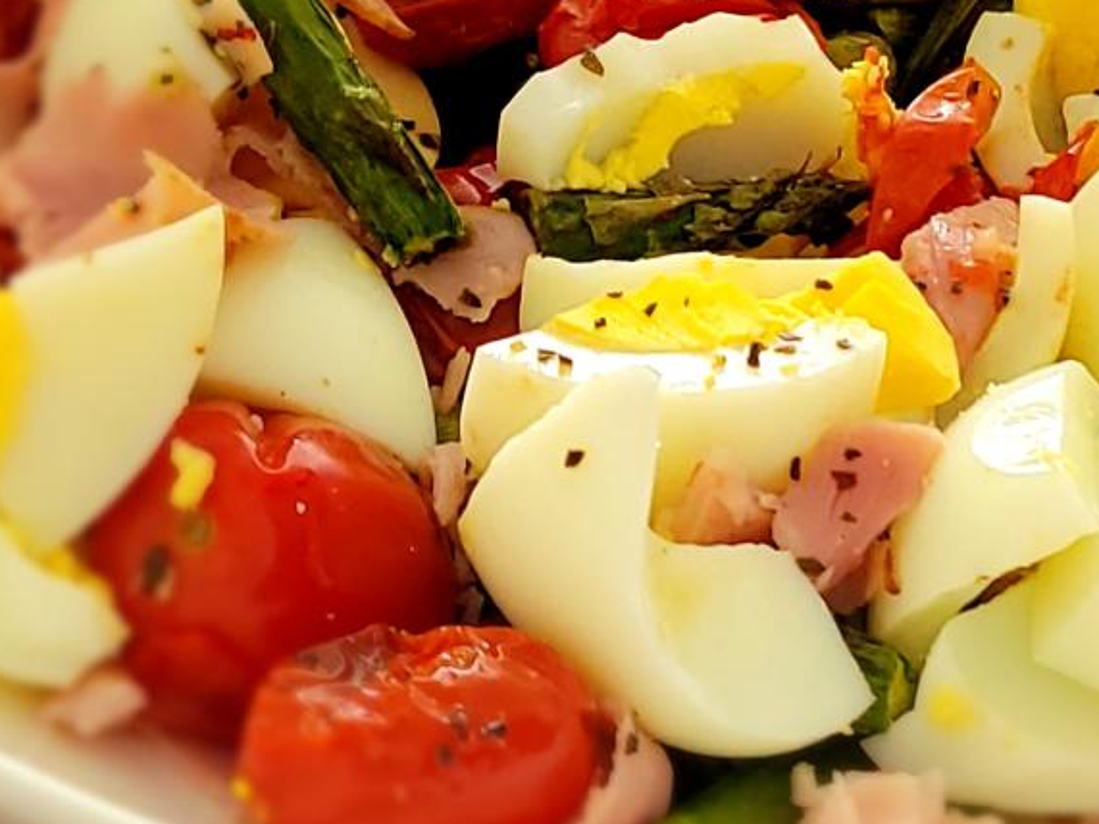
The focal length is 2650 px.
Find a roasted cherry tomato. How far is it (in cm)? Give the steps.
Pixel: (260, 557)
Edge pixels: (122, 611), (422, 495)
Size in the image = √((422 - 122)² + (611 - 495)²) = 322 px
Physical size ≈ 3.1 cm
Depth = focal length × physical size / size in the image = 2650 × 3.1 / 322 = 25.5 cm
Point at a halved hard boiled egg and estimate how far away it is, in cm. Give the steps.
Pixel: (655, 590)
Edge pixels: (505, 447), (817, 740)
Size in the image = √((817 - 505)² + (740 - 447)²) = 428 px
Physical size ≈ 4.2 cm
Depth = focal length × physical size / size in the image = 2650 × 4.2 / 428 = 26.0 cm
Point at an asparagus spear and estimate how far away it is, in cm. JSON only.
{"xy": [328, 91], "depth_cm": 29.9}
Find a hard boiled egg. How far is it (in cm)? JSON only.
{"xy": [1071, 740], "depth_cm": 25.3}
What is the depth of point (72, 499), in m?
0.250
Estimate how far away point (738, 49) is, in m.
0.307
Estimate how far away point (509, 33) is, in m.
0.326
